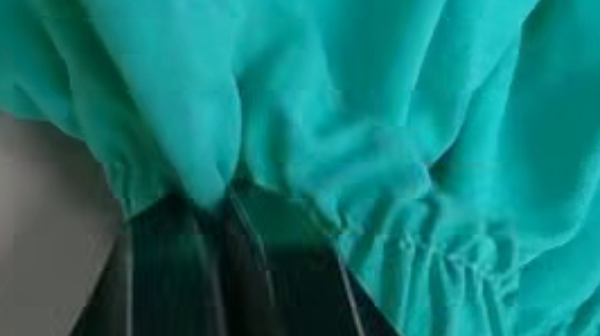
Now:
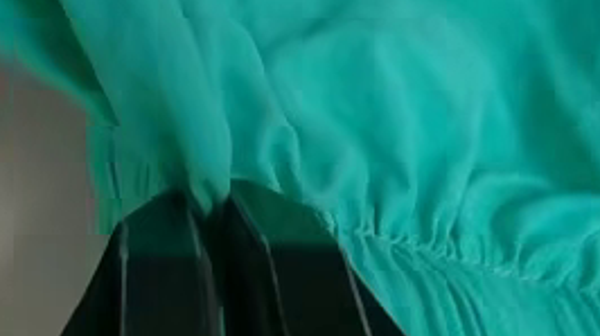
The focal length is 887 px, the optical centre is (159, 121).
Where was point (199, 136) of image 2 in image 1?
moved
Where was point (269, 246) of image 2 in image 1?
on the gripper
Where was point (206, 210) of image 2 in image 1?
on the gripper
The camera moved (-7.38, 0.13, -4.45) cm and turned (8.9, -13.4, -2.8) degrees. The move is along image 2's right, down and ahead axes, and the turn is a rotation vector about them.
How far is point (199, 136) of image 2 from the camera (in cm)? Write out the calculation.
Match in image 1: it moved, so can't triangulate
Depth ≈ 8.9 cm
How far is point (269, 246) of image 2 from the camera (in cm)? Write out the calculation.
Match in image 1: it moves with the camera, so can't triangulate
Depth ≈ 7.7 cm
